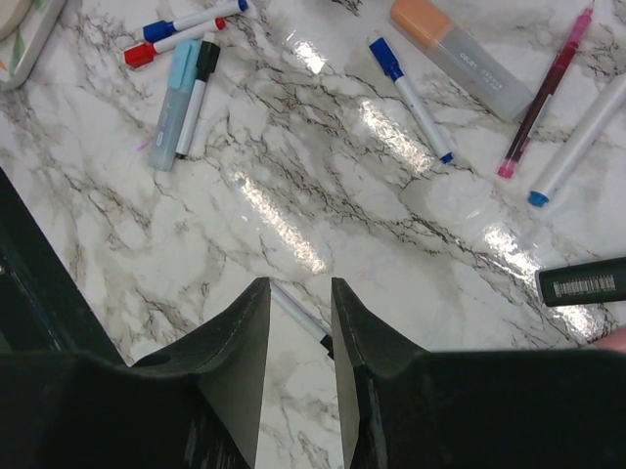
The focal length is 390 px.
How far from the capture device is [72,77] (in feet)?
1.307

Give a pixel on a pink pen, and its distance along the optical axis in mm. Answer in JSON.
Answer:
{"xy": [548, 93], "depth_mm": 249}

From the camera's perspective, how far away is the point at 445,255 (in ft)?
0.916

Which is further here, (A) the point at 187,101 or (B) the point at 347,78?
(A) the point at 187,101

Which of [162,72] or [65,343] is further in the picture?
[65,343]

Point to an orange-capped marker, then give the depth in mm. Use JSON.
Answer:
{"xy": [421, 20], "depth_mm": 265}

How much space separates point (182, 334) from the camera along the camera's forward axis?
35.7 centimetres

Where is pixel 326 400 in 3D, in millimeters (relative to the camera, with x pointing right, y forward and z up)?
(9, 311, -133)

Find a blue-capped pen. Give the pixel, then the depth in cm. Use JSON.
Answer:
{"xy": [386, 57], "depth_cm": 27.8}

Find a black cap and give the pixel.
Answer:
[328, 342]

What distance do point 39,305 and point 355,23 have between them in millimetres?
431

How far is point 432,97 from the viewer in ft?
0.920

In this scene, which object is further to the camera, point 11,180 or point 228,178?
point 11,180

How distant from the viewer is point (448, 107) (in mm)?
277

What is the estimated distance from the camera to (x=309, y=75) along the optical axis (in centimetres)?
31.2

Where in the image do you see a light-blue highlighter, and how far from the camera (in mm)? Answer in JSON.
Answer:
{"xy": [174, 107], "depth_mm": 339}

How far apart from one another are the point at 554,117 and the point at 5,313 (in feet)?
1.875

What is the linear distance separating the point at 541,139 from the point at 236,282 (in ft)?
0.850

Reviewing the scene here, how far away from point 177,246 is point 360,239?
0.173 meters

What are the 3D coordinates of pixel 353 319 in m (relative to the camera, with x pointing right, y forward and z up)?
(0.010, 0.099, -0.022)

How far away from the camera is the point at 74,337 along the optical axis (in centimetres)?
40.2

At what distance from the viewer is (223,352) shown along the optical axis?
0.080 meters
